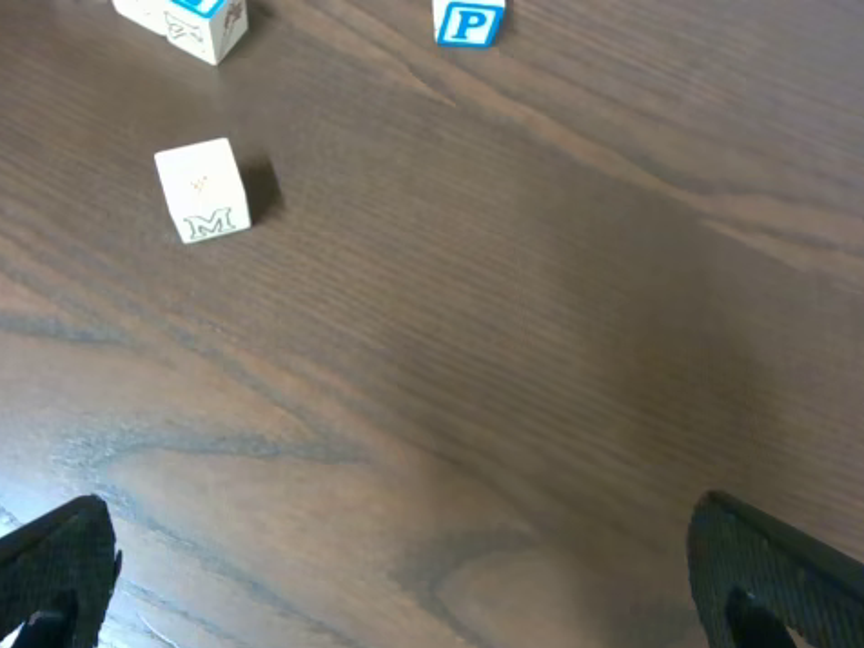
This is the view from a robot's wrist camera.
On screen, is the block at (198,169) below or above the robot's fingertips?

above

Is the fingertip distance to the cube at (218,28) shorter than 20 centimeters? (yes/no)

no

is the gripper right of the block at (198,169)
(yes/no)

yes

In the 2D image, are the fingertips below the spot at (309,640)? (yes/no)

no

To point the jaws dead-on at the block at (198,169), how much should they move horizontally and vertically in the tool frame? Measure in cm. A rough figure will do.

left by 8, up by 3

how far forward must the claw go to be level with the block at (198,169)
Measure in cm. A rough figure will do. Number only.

17

